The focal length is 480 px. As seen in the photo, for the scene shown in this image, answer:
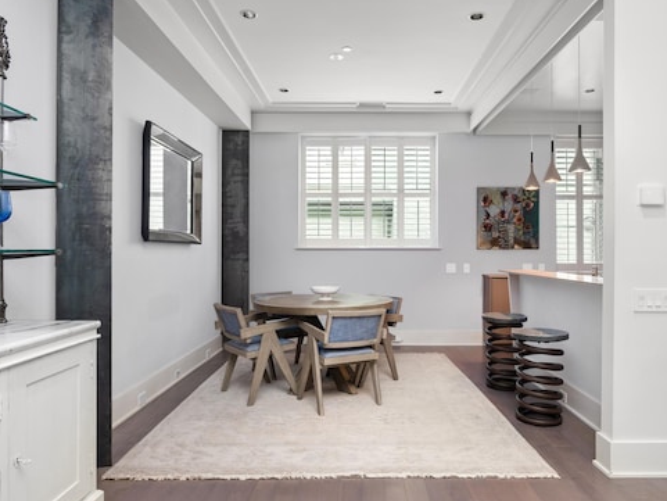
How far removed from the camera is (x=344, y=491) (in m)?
2.35

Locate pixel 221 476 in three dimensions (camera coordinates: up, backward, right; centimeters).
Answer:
(-118, -253, -58)

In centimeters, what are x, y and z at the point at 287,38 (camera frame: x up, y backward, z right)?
(177, -403, -38)

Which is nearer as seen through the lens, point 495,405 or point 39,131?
point 39,131

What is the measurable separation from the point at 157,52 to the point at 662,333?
3.79 meters

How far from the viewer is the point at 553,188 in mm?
6084

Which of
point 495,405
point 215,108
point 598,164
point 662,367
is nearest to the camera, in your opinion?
point 662,367

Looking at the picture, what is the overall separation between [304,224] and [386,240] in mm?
1109

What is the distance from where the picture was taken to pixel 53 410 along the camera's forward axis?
1.88 meters

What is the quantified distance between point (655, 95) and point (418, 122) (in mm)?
3715

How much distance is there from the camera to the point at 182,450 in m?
2.87

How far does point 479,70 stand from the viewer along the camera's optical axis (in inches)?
181

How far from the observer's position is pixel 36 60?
254cm

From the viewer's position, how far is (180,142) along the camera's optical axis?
4461mm

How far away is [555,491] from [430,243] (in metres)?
4.20

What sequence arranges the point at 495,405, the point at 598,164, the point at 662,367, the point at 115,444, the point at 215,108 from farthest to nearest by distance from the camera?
1. the point at 598,164
2. the point at 215,108
3. the point at 495,405
4. the point at 115,444
5. the point at 662,367

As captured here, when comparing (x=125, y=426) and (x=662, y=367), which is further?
(x=125, y=426)

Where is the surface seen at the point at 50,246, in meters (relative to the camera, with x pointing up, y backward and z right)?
(0.02, -2.61, -1.49)

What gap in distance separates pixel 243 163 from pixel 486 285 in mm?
3299

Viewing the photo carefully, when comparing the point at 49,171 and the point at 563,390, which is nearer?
the point at 49,171

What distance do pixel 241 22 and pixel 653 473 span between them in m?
4.04

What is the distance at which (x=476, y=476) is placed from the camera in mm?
2469

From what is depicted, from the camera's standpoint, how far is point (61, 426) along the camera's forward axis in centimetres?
193
